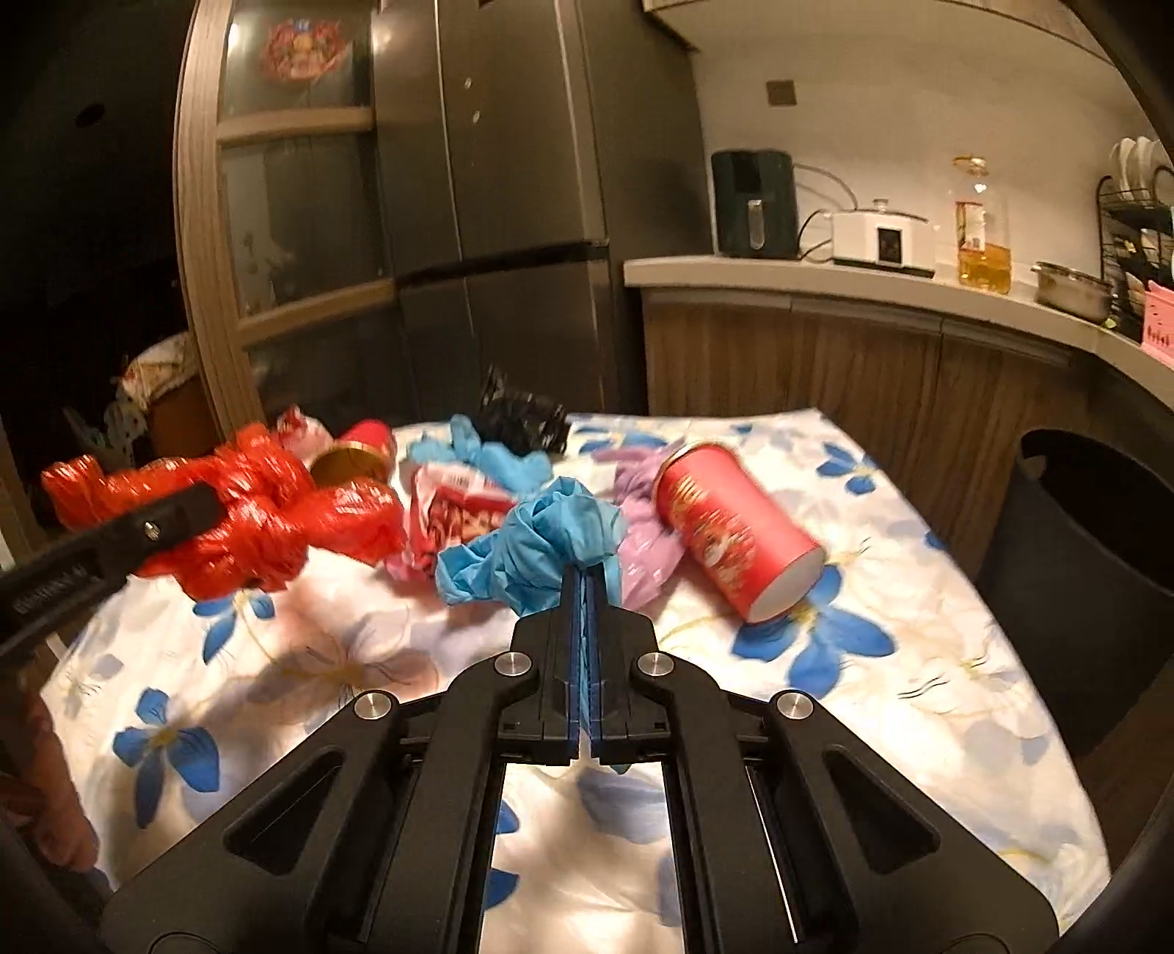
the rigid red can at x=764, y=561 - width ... 46 millimetres
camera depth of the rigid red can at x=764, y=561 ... 185 millimetres
